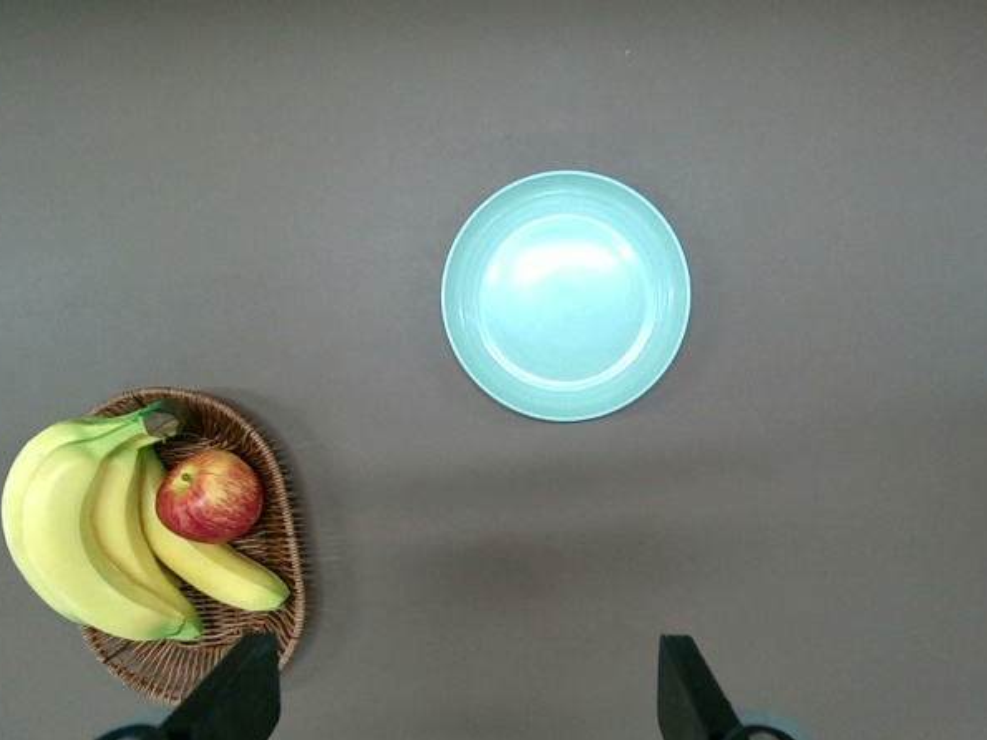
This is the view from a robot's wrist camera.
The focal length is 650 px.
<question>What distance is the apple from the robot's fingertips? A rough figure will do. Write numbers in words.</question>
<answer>Three hundred ninety-five millimetres.</answer>
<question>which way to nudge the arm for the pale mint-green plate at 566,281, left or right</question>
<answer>Right.</answer>
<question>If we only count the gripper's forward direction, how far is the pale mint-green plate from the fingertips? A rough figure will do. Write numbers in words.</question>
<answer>Three hundred seventy-nine millimetres.</answer>
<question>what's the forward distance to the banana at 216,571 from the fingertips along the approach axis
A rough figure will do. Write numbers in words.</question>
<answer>Three hundred fifty-three millimetres.</answer>
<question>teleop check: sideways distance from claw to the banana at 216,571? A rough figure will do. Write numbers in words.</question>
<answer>Left by two hundred thirty-three millimetres.</answer>
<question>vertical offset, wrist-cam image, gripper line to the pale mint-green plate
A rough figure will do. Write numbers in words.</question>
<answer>Up by one hundred thirty-two millimetres.</answer>
